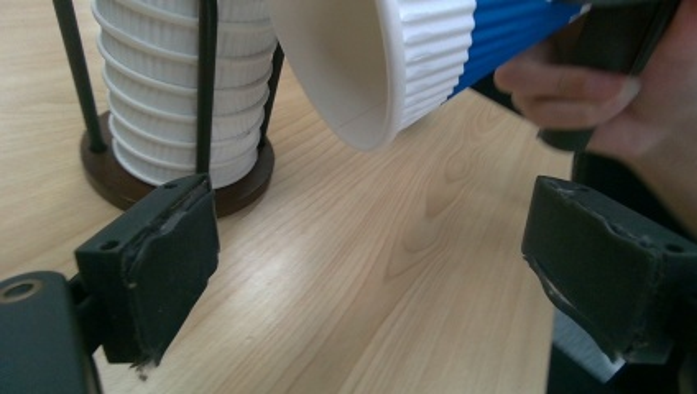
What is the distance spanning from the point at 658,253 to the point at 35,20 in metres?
0.41

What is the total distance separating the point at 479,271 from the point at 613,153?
0.10 metres

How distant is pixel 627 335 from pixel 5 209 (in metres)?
0.24

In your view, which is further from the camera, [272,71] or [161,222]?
[272,71]

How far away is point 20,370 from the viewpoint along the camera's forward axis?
4.4cm

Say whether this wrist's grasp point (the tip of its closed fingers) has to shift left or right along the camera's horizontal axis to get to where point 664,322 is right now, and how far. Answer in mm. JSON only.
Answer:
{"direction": "right", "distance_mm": 47}

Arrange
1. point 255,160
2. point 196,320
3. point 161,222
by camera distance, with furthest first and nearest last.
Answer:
point 255,160 → point 196,320 → point 161,222

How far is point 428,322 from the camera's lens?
0.655 feet

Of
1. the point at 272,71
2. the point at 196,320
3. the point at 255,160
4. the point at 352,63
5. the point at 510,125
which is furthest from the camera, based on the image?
the point at 510,125

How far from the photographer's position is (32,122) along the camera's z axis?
210 mm

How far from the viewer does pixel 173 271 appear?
74mm

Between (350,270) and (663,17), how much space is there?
18.5cm

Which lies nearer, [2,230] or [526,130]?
[2,230]

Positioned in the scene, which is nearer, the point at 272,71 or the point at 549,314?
the point at 272,71

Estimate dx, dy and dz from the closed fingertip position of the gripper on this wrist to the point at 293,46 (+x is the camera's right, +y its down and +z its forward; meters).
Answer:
(-0.028, -0.059, 0.008)

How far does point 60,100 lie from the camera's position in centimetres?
22.9

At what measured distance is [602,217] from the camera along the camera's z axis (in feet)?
0.24

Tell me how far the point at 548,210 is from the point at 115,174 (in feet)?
0.66

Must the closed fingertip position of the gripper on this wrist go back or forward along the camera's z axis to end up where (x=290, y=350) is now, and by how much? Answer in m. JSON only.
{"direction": "forward", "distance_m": 0.050}

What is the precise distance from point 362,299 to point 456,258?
8.3 centimetres

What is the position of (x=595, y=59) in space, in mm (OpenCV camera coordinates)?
(118, -65, 168)

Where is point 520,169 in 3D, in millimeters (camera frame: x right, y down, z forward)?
(179, -28, 370)

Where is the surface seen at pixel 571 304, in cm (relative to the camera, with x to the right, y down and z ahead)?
(5.0, 2.4, 8.0)

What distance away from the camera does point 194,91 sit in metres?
0.15

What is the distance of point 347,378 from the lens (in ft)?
0.54

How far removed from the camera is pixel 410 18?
0.07 meters

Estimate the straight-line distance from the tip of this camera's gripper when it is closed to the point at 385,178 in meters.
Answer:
0.17
